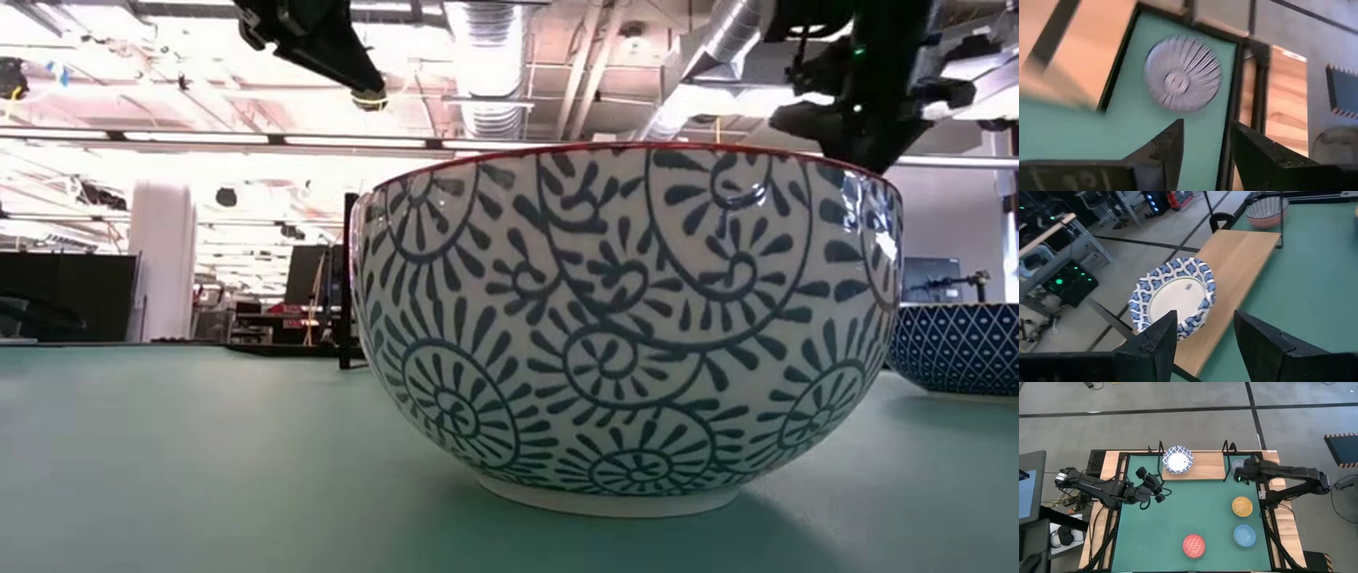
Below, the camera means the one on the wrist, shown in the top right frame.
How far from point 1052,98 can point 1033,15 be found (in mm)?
112

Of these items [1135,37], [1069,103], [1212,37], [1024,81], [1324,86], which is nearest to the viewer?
[1024,81]

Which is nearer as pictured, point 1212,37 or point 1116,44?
point 1116,44

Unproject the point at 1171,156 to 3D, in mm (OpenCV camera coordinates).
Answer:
(-8, 23, 65)

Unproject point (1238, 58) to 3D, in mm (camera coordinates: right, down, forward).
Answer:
(106, -83, 383)

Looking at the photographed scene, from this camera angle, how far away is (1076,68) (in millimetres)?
231

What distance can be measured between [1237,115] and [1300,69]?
0.242m

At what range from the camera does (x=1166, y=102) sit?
311mm

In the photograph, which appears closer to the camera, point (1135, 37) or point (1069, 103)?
point (1069, 103)

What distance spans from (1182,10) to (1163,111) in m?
0.208

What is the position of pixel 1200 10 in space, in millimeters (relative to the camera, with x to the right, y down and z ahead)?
(19, -180, 356)

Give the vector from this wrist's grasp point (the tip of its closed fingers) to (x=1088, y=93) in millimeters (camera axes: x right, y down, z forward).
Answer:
(-150, -22, 123)

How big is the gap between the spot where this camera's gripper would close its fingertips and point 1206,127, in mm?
222

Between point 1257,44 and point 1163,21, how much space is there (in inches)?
8.86

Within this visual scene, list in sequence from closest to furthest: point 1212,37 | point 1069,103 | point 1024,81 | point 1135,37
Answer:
point 1024,81 → point 1069,103 → point 1135,37 → point 1212,37

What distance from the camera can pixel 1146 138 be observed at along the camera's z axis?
0.285m

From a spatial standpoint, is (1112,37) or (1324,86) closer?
(1112,37)

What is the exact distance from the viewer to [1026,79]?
0.210 metres

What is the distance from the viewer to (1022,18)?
220 millimetres

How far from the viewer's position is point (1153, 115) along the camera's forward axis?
29.8 cm

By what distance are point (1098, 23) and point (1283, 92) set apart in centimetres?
39.4

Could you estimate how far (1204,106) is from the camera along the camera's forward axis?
330 millimetres

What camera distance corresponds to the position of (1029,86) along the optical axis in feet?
0.704

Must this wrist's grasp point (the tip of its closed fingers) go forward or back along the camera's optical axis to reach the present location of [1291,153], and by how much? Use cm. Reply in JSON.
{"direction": "back", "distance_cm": 4.6}

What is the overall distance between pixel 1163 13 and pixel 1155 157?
0.342 meters

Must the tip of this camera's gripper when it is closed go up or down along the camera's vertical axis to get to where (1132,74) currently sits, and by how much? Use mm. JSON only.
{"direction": "up", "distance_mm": 55}

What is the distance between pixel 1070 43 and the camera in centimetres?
23.4
